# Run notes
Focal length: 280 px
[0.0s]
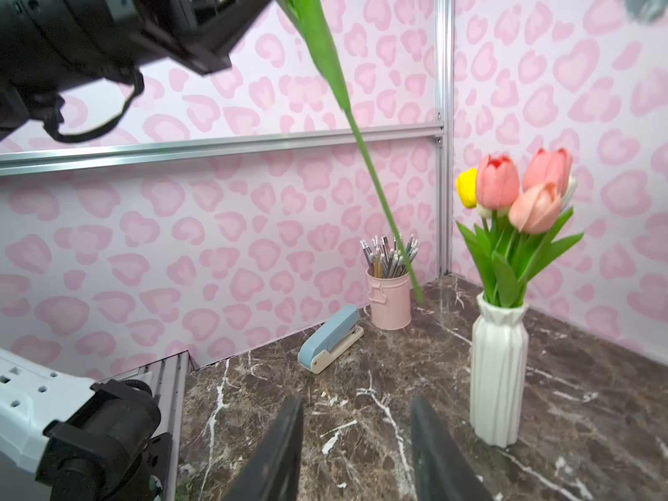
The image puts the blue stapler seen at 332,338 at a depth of 52.9 centimetres.
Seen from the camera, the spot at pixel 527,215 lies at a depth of 21.5 centimetres.
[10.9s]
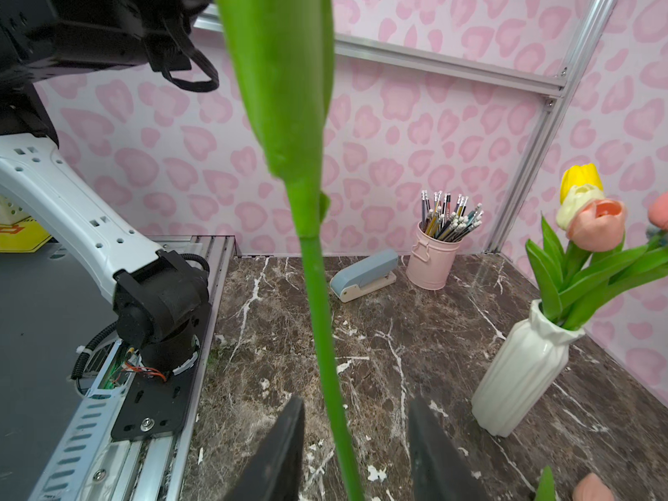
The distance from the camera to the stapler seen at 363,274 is 53.0 centimetres.
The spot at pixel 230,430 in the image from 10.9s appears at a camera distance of 34.3 centimetres.
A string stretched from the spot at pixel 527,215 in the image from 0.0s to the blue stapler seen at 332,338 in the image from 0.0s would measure 39.6 centimetres.
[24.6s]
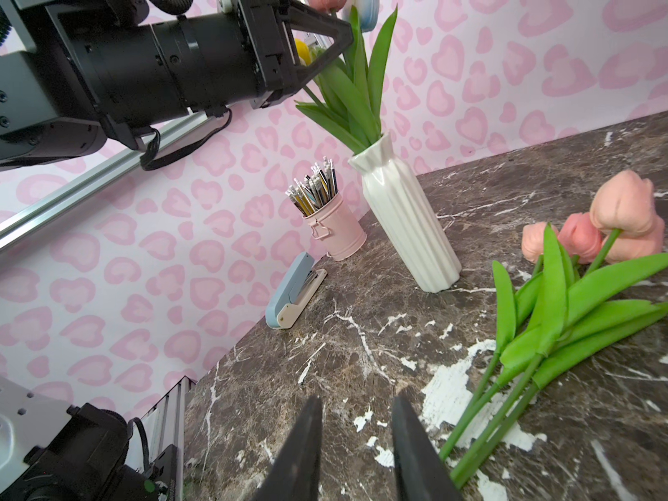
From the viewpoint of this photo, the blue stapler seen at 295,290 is 53.6 centimetres away.
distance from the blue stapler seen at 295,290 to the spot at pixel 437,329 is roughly 30.3 centimetres
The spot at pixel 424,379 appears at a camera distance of 26.1 centimetres.
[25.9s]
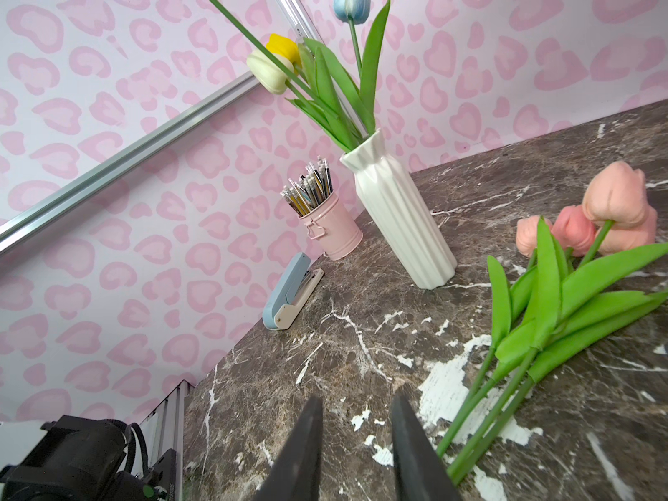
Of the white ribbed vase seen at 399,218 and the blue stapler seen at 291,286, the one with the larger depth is the blue stapler.
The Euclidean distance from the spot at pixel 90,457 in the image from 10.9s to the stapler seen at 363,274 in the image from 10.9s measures 41.3 centimetres.
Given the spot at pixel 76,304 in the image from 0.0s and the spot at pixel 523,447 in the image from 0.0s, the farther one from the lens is the spot at pixel 76,304 in the image from 0.0s.
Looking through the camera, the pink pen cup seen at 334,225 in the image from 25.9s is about 57.0 centimetres away.
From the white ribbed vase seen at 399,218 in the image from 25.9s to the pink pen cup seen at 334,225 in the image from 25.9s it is 28.1 centimetres.
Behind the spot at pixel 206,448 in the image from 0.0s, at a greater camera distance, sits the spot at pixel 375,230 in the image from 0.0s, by 35.1 centimetres.
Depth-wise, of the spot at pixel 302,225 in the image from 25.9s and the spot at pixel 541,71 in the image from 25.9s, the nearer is the spot at pixel 541,71 in the image from 25.9s.
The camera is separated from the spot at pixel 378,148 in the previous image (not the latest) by 27.8 centimetres.
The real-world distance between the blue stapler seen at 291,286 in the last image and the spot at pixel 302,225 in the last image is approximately 25.4 centimetres.
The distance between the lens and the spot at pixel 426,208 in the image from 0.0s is 80.7 centimetres.
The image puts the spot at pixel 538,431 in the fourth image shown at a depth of 17.3 centimetres.
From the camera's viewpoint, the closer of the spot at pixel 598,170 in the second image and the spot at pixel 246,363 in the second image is the spot at pixel 246,363 in the second image.
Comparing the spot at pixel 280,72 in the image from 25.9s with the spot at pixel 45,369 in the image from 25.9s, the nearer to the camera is the spot at pixel 280,72 in the image from 25.9s.
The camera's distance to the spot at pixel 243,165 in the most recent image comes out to 68.7 centimetres.
